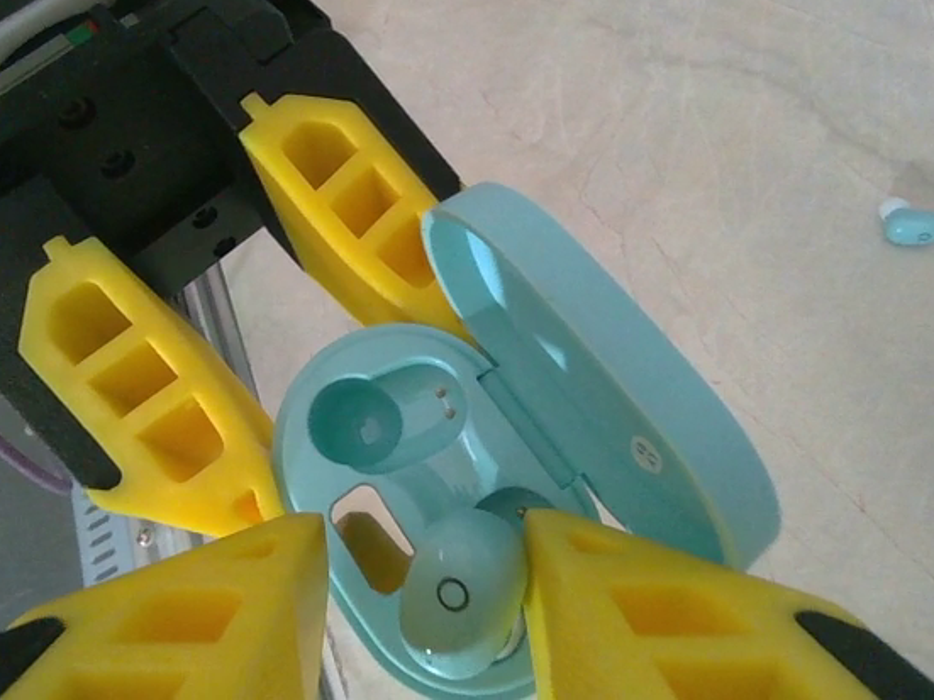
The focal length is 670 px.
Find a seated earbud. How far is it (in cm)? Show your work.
Position in the image: (461, 597)
Opposite edges: (400, 594), (522, 594)
Size in pixels = 522 − 400 = 122 px
Real size ≈ 1.5 cm
Distance = focal length × real size ÷ size in pixels = 670 × 1.5 ÷ 122 = 8.2 cm
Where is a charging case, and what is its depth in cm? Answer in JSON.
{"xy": [409, 424], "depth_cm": 10.9}
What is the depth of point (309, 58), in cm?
11.5
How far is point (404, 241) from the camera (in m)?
0.11
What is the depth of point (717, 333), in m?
0.33
